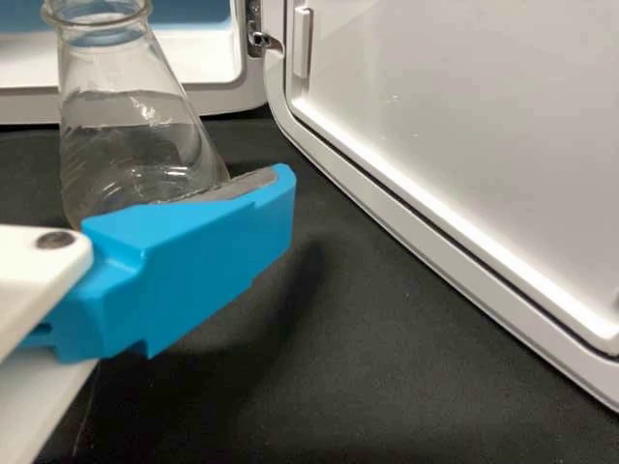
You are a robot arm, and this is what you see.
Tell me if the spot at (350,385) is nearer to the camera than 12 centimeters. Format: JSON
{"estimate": false}
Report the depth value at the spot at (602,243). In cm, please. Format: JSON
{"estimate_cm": 14}
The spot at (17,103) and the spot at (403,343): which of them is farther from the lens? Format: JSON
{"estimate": "spot at (17,103)"}
